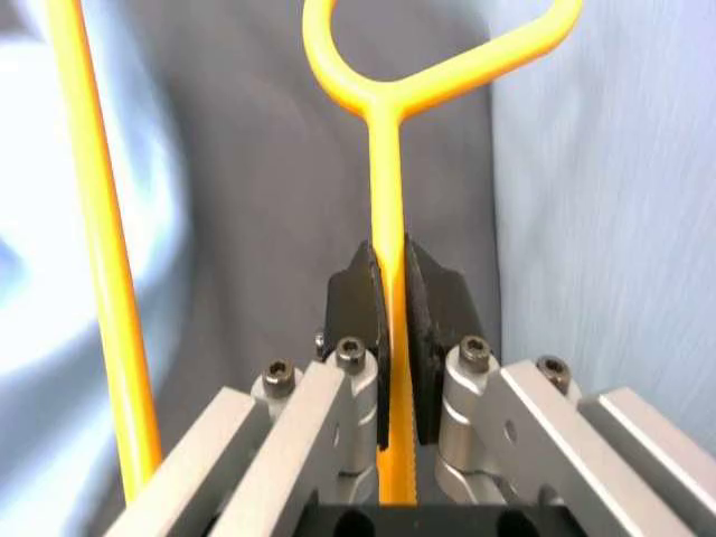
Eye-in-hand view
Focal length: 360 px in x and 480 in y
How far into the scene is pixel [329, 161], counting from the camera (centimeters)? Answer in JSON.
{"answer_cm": 30.7}
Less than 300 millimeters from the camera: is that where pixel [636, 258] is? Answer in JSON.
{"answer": true}
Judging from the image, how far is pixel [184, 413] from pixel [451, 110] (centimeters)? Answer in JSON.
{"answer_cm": 33.5}
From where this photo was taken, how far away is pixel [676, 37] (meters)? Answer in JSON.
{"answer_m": 0.173}
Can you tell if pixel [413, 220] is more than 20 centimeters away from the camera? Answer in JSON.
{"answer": true}
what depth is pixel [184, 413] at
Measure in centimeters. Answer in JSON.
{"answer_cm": 22.2}
